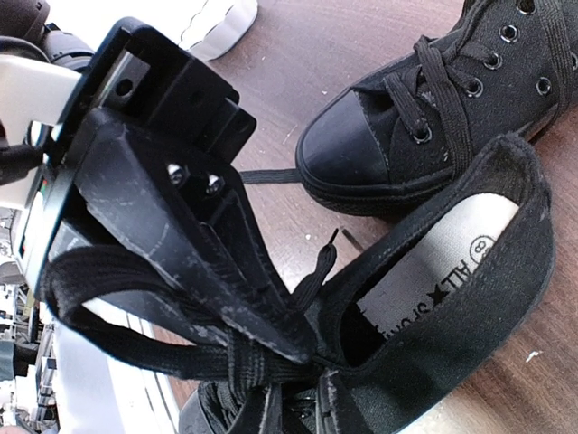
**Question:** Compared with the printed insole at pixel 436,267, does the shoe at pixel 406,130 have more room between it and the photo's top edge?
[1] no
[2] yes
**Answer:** 1

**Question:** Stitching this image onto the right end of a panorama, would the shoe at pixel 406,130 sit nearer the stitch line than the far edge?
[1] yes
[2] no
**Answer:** 2

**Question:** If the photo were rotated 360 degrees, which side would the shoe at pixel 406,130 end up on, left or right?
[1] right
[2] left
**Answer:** 1

